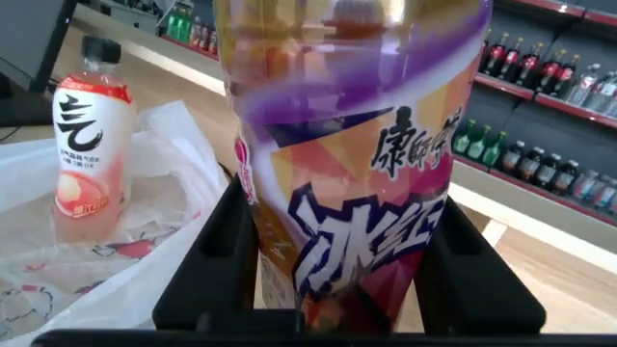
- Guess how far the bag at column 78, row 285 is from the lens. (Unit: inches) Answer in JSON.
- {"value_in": 11.0}
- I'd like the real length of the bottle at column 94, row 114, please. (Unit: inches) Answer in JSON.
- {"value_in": 7.9}
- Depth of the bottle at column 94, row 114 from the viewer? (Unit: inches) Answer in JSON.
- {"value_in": 10.6}
